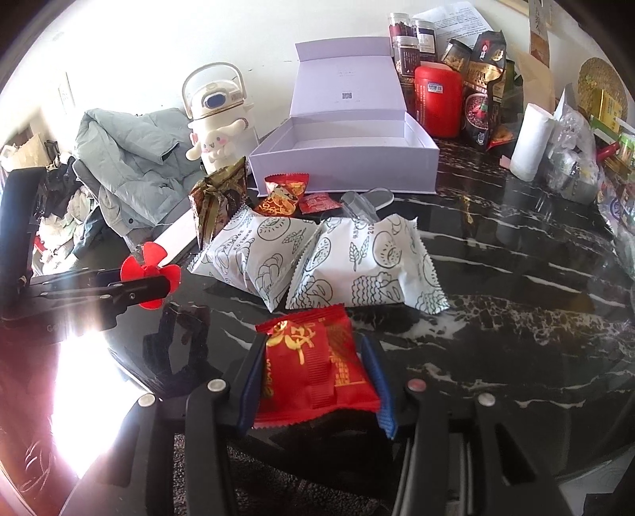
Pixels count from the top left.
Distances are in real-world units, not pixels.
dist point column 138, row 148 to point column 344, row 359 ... 91.7 cm
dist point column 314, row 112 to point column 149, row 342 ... 45.4 cm
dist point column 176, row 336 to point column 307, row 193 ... 21.8 cm
